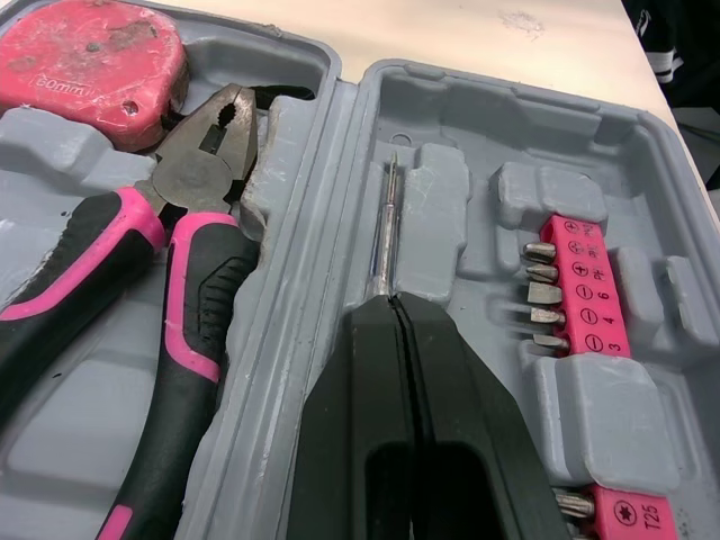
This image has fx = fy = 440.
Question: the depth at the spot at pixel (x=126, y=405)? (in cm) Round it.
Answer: Approximately 10 cm.

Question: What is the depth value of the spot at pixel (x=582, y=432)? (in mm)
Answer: 101 mm.

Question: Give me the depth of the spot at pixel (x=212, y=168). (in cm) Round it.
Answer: Close to 13 cm.

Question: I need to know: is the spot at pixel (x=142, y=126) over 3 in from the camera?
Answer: Yep

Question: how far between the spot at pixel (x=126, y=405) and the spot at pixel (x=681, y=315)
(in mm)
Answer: I'd say 147 mm.

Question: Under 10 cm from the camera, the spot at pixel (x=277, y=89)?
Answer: Nope

